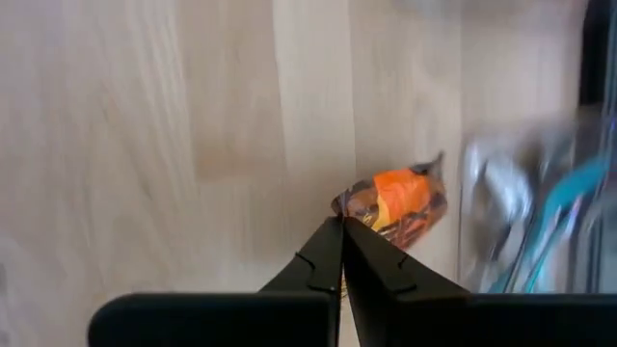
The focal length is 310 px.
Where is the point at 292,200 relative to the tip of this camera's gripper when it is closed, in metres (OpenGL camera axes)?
(-0.021, 0.004, -0.072)

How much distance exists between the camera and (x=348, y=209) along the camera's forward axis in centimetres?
12.0

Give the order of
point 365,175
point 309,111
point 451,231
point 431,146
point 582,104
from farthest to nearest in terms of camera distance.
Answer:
1. point 582,104
2. point 451,231
3. point 431,146
4. point 365,175
5. point 309,111

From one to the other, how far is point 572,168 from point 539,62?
10.6cm

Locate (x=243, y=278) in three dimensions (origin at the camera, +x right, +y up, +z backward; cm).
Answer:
(-3.8, -5.8, -17.3)

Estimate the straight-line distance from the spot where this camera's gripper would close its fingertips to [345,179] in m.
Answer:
0.089

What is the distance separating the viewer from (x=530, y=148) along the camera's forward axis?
10.94 inches

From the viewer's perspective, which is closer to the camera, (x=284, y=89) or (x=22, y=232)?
(x=22, y=232)

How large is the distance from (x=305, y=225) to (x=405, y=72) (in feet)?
0.396

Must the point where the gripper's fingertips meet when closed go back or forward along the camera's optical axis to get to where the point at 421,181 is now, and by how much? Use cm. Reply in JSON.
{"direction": "forward", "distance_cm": 5.1}

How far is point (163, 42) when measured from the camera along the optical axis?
0.142 metres

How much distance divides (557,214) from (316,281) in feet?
1.000

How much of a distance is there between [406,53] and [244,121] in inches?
4.70

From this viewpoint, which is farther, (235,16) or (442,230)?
(442,230)

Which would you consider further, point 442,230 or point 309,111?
point 442,230

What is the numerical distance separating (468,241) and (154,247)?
0.230m

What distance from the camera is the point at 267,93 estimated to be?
0.167 m

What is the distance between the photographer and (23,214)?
127mm

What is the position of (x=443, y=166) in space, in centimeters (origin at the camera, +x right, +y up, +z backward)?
(10.1, 0.7, -23.4)

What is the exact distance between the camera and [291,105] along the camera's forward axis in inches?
6.85

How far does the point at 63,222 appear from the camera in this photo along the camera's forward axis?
13.3 centimetres

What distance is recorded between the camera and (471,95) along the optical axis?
239 mm

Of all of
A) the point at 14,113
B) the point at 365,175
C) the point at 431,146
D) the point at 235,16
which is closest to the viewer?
the point at 14,113

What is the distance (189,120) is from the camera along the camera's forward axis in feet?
0.497

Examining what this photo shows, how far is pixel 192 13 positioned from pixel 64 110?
2.77 inches

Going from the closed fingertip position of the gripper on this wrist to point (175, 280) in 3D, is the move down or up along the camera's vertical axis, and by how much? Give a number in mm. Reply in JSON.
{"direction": "down", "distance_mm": 35}

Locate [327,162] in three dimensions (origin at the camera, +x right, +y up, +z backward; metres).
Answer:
(0.010, 0.008, -0.189)
